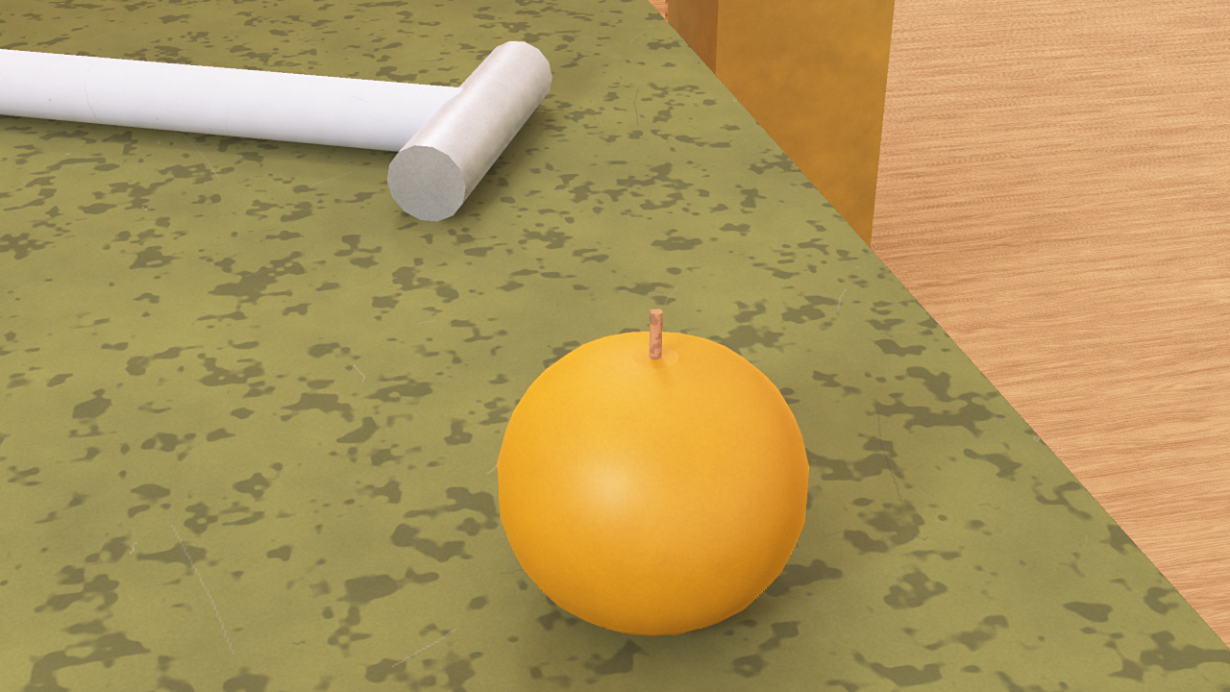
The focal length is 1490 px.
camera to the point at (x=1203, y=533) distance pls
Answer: About 1560 mm
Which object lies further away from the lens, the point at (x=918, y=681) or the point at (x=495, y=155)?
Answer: The point at (x=495, y=155)
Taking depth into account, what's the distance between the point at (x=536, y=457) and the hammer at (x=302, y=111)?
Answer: About 282 mm
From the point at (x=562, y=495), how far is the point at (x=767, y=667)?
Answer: About 59 mm
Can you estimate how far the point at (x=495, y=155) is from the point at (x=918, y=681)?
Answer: About 272 mm
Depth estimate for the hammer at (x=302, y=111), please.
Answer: About 533 mm
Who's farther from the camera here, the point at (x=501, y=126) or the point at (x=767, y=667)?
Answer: The point at (x=501, y=126)
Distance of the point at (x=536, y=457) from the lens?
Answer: About 289 mm
